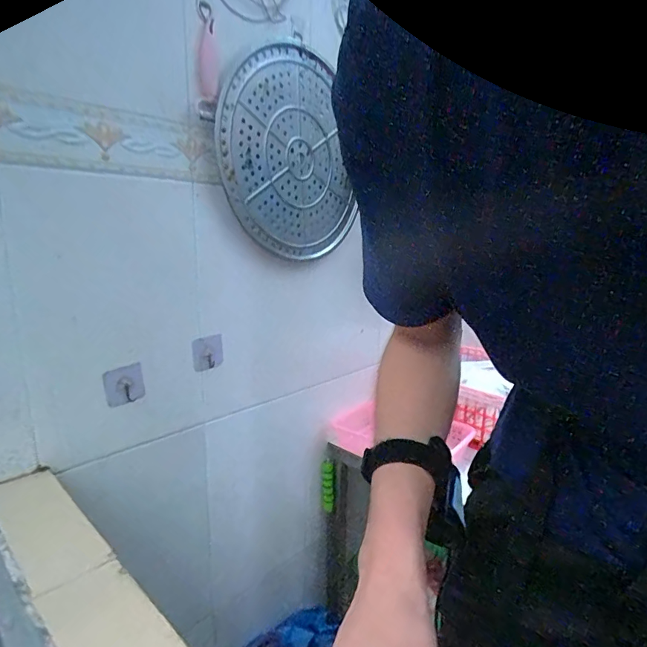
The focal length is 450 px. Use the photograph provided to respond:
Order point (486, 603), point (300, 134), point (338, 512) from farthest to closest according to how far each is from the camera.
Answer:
point (338, 512)
point (300, 134)
point (486, 603)

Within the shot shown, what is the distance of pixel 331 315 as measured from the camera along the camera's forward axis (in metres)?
1.01

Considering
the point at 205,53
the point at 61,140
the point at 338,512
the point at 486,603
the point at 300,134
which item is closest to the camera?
the point at 486,603

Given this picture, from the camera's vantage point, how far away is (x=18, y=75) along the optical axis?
1.827 feet

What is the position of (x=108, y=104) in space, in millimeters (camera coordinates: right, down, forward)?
(-286, -292, 613)

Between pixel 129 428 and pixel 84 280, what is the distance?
0.23m

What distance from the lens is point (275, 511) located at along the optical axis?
0.95m

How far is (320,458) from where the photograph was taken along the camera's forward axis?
102.2 centimetres

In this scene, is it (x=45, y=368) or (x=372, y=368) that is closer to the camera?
(x=45, y=368)

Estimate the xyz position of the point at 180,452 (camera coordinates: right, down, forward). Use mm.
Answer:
(-245, 220, 769)

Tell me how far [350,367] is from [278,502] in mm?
339

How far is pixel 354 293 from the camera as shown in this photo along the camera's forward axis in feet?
3.46

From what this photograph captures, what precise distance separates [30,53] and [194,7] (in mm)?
233

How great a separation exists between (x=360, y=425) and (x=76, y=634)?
77.7 cm

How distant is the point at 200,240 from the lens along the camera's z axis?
0.73 metres

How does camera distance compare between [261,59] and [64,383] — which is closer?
[64,383]

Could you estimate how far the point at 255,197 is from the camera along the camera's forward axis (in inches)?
30.17

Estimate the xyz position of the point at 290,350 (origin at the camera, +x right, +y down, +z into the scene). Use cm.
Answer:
(-7.0, 5.6, 93.6)

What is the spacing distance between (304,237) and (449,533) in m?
0.62

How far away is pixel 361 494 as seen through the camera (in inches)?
42.82

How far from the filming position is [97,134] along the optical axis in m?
0.60

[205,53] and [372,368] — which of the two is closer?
[205,53]

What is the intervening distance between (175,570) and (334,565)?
407mm
